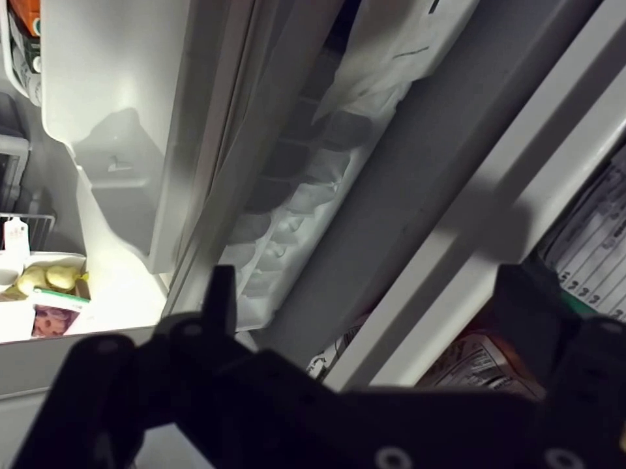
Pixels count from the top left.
1. Which one's further back, the white shelf rail at <443, 280> or the point at <113, 195>? Use a full sentence.
As for the white shelf rail at <443, 280> and the point at <113, 195>, the farther away is the point at <113, 195>.
2. Figure out whether the point at <520, 201> or the point at <345, 167> is nearer the camera. Use a full sentence.
Depth-wise, of the point at <345, 167> and the point at <520, 201>, the nearer is the point at <520, 201>.
3. What depth would a depth sensor at the camera report for the point at <203, 285>? Use a full sentence.
The point at <203, 285> is at a depth of 41.4 cm.
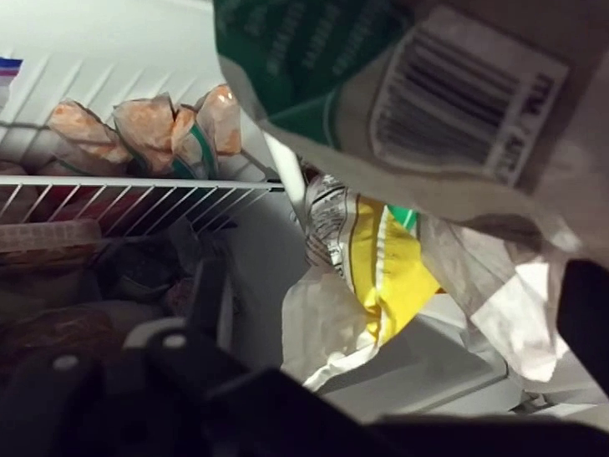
4. Which one's further back, the point at <145, 27> or the point at <156, 275>? Use a full sentence.
As for the point at <145, 27> and the point at <156, 275>, the farther away is the point at <156, 275>.
5. Figure out whether the point at <144, 137> or the point at <28, 95> is nearer the camera. Use a full sentence.
Depth-wise, of the point at <28, 95> and the point at <144, 137>, the nearer is the point at <28, 95>.
6. What depth would a depth sensor at the camera report for the point at <96, 214>? Use a full sentence.
The point at <96, 214> is at a depth of 66.6 cm.
